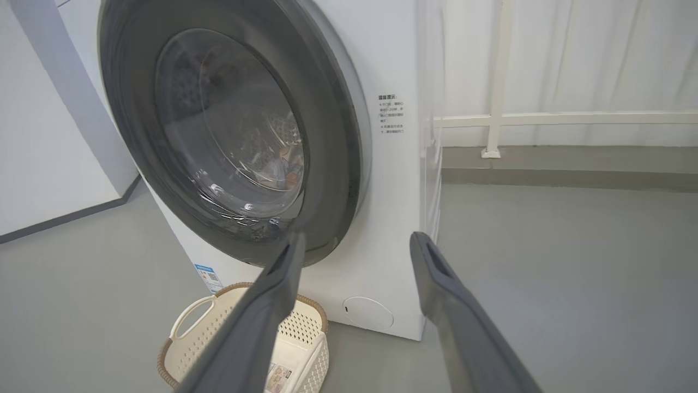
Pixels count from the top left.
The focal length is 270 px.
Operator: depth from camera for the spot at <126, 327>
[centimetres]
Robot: From the viewpoint of this photo, the spot at <126, 327> is 67.7 centimetres away.
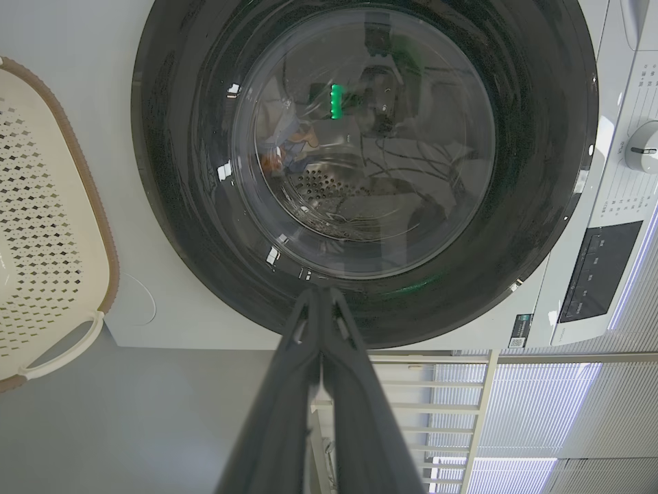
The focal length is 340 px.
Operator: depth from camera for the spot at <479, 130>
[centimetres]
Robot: From the viewpoint of this photo, the spot at <479, 130> is 34.7 centimetres away.
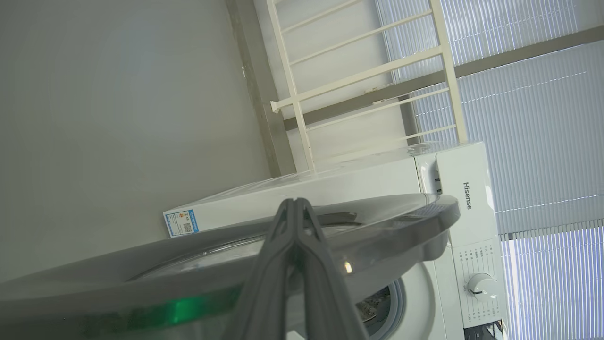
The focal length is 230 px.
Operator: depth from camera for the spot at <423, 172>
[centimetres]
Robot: From the viewpoint of this photo, the spot at <423, 172> is 41.3 centimetres away.
